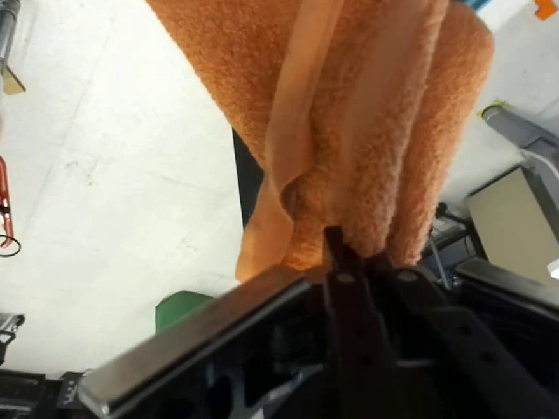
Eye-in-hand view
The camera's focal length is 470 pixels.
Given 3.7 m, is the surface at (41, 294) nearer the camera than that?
yes
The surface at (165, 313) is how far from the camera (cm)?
222.5 cm
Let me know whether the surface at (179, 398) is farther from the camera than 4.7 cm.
yes
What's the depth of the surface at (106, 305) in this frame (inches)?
89.3 in
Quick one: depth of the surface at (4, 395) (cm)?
254.4 cm
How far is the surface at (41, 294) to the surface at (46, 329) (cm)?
41.5 cm
